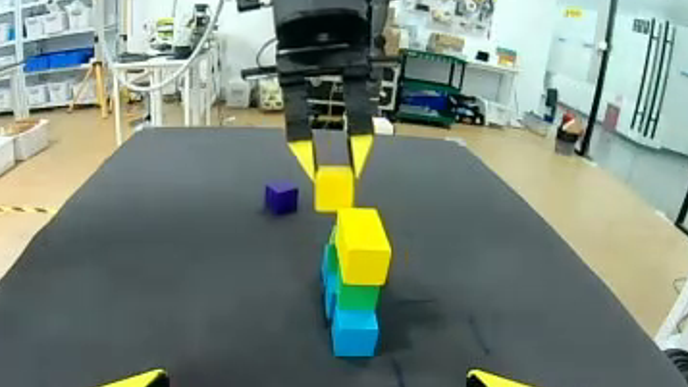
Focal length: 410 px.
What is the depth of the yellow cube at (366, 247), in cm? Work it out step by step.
Real size ≈ 3.5 cm
Endpoints: (338, 247), (390, 247)
Size in pixels = 390 − 338 = 52 px
Depth = focal length × real size ÷ size in pixels = 410 × 3.5 ÷ 52 = 27.6 cm
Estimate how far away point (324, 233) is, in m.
0.457
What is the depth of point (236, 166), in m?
0.604
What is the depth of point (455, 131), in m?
3.767
